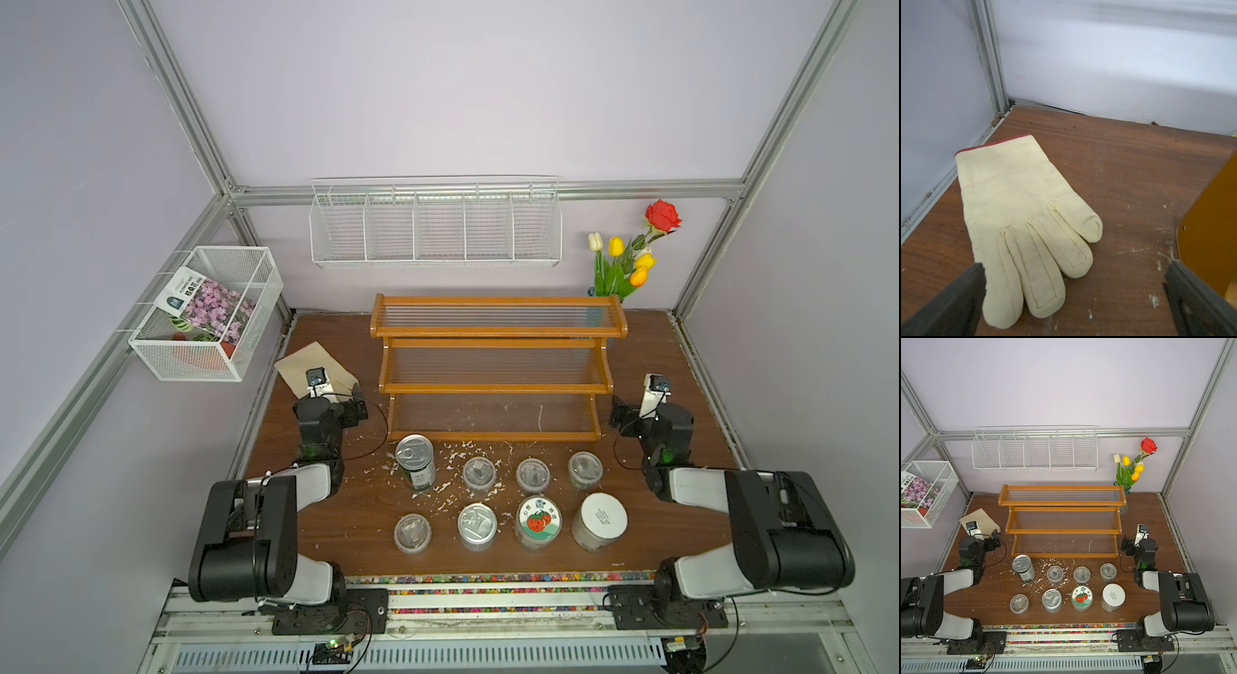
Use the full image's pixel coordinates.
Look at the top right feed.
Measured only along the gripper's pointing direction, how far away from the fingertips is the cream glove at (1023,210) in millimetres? About 123 mm.
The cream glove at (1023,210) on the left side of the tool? Yes.
